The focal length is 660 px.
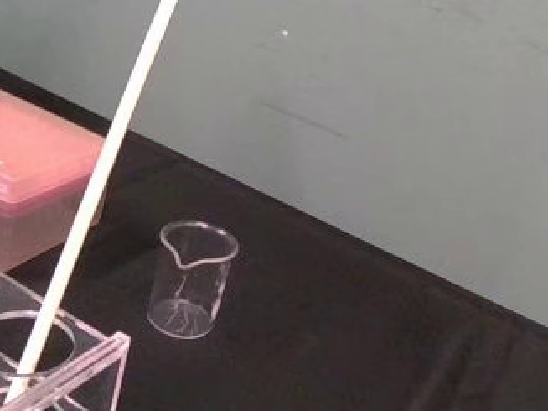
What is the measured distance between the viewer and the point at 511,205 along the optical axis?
0.712m

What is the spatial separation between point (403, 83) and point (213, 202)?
33.1 centimetres

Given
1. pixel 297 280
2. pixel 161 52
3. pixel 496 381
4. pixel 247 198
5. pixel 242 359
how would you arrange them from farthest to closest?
1. pixel 161 52
2. pixel 247 198
3. pixel 297 280
4. pixel 496 381
5. pixel 242 359

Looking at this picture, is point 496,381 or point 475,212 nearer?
point 496,381

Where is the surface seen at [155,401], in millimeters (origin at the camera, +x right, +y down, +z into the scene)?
(-53, 89, 303)

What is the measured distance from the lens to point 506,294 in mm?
744

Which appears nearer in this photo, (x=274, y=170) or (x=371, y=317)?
(x=371, y=317)

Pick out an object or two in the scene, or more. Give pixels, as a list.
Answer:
- thermometer (103, 171)

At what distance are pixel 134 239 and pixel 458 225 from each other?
44.5 cm

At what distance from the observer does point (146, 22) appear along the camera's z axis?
841mm

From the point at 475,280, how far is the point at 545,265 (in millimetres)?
84

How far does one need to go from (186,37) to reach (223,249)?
0.533 meters

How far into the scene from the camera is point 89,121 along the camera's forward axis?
55.1 centimetres

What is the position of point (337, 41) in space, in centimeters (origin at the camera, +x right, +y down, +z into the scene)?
(7.3, -18.4, 74.3)

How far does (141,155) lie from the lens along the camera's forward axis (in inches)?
20.56

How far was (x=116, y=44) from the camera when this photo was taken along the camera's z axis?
0.870 metres

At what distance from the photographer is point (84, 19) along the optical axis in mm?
878

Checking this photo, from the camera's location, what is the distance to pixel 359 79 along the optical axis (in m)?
0.746
